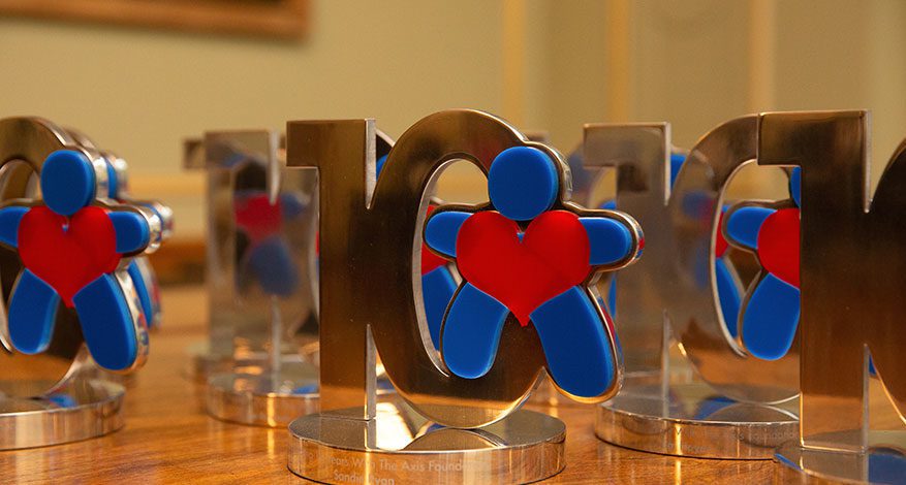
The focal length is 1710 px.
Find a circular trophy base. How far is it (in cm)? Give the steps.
Position in the image: (694, 423)
Endpoints: (595, 419), (798, 429)
Span in pixels = √((798 − 595)² + (429 − 419)²) = 203 px
Real span ≈ 9.6 cm
Distance = focal length × real span / span in pixels = 1710 × 9.6 / 203 = 80.9 cm
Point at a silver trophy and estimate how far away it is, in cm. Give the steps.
Position in the image: (686, 304)
Endpoints: (658, 125), (708, 456)
Span in pixels = √((708 − 658)² + (456 − 125)²) = 335 px
Real span ≈ 16.9 cm
Distance = focal length × real span / span in pixels = 1710 × 16.9 / 335 = 86.3 cm
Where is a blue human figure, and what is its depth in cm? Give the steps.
Position in the image: (555, 314)
Endpoints: (499, 155), (563, 390)
Span in pixels = √((563 − 499)² + (390 − 155)²) = 244 px
Real span ≈ 10.5 cm
Distance = focal length × real span / span in pixels = 1710 × 10.5 / 244 = 73.6 cm
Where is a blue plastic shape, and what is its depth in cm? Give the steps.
Position in the image: (575, 344)
Endpoints: (558, 295), (594, 395)
Span in pixels = √((594 − 558)² + (395 − 295)²) = 106 px
Real span ≈ 4.6 cm
Distance = focal length × real span / span in pixels = 1710 × 4.6 / 106 = 74.2 cm
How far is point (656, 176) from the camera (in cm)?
86.4
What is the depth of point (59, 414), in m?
0.821
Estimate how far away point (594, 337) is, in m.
0.725
